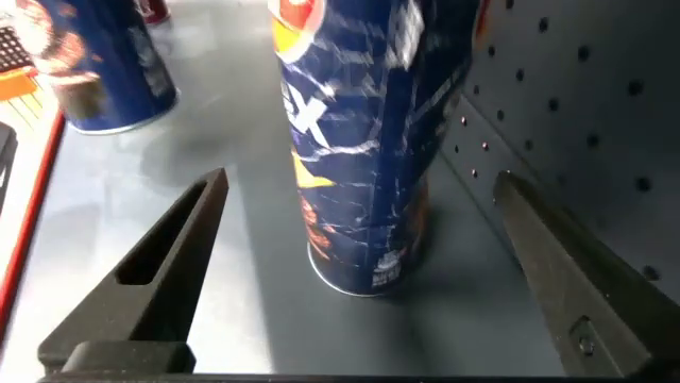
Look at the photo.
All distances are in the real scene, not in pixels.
Distance, the spot at pixel (167,276) to the spot at pixel (664,243)? 166 mm
Distance, the spot at pixel (500,130) to the spot at pixel (269,138)? 183 mm
Distance, the spot at pixel (351,33) to the spot at pixel (72,331)? 82 mm
